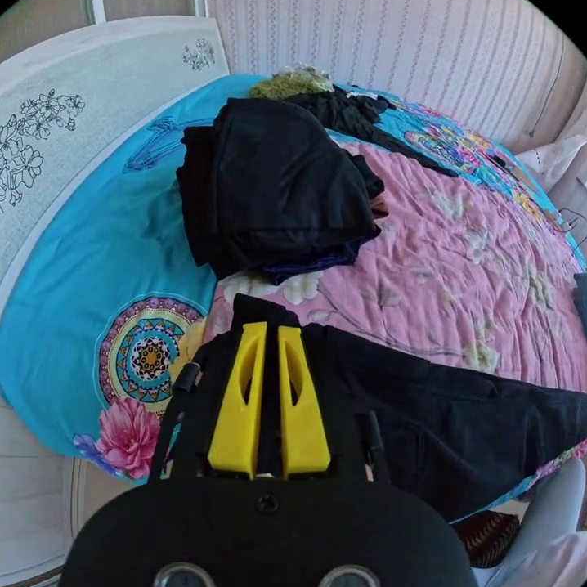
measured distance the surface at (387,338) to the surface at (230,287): 306 mm.
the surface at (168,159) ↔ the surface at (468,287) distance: 1030 mm.
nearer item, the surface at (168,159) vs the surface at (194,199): The surface at (194,199).
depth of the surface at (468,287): 498 mm.
